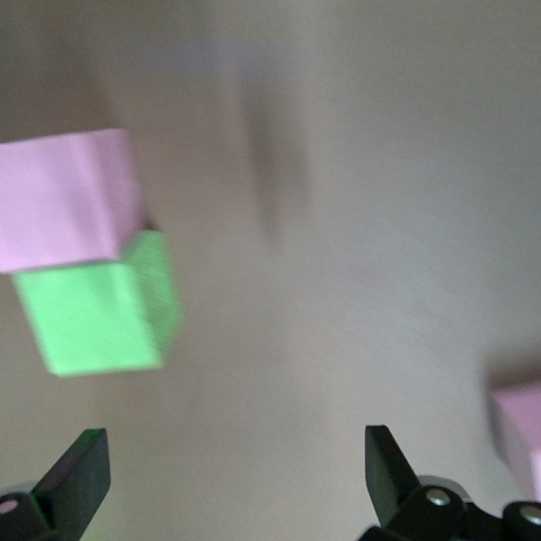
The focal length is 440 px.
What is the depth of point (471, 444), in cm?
31.1
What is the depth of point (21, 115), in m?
0.251
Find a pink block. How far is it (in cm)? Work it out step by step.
Pixel: (52, 202)
Opposite edges: (40, 139), (57, 265)
Apparent span = √((57 − 40)² + (265 − 139)²) = 127 px
Actual span ≈ 6.0 cm
Distance = focal length × actual span / apparent span = 440 × 6.0 / 127 = 20.8 cm
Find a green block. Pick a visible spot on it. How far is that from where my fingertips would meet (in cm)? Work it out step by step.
Where the fingertips would meet: at (237, 431), depth ≈ 16.4 cm
Green block: at (107, 316), depth ≈ 22.2 cm
Forward = object depth − fingertip depth = 22.2 − 16.4 = 5.8 cm
Right of the fingertips ≈ -7.0 cm
Down from the fingertips ≈ -3.7 cm
Straight-line distance = √(forward² + right² + down²) = √(5.8² + (-7.0)² + (-3.7)²) = 9.8 cm
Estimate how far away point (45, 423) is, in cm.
32.4
